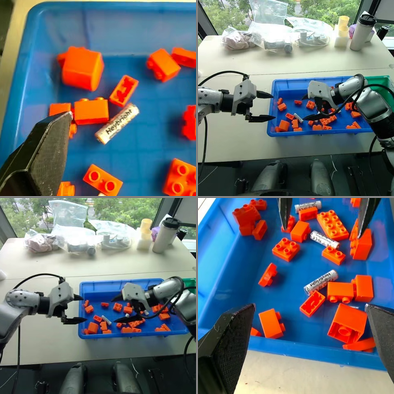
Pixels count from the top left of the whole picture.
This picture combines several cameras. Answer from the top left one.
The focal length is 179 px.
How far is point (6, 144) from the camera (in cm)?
11.0
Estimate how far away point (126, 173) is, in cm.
15.9
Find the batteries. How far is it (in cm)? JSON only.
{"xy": [117, 123], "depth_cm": 16.4}
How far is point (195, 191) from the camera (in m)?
0.14
